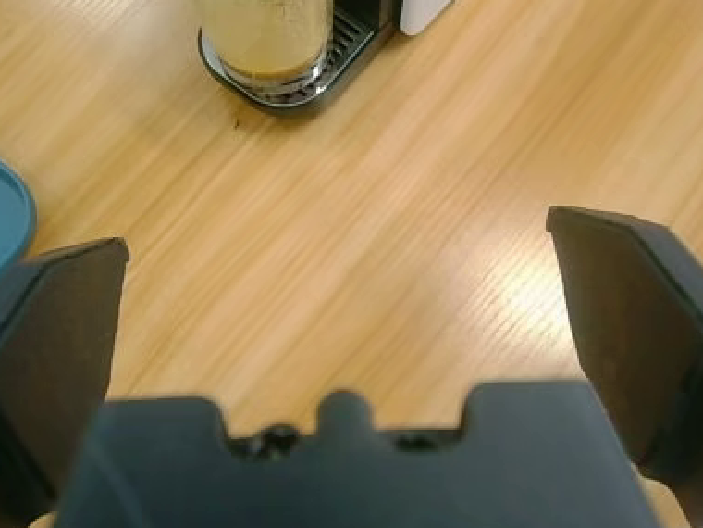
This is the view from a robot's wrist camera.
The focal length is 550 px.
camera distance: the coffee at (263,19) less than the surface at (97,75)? yes
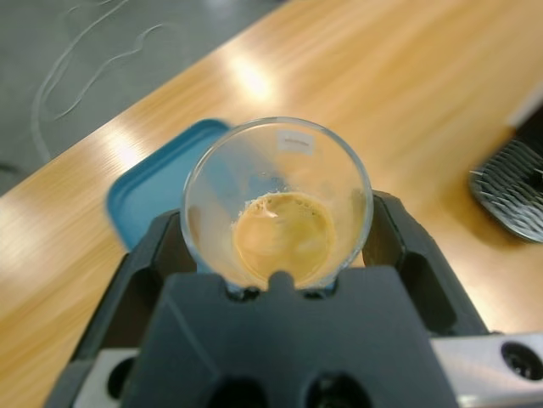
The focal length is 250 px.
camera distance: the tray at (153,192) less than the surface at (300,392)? no
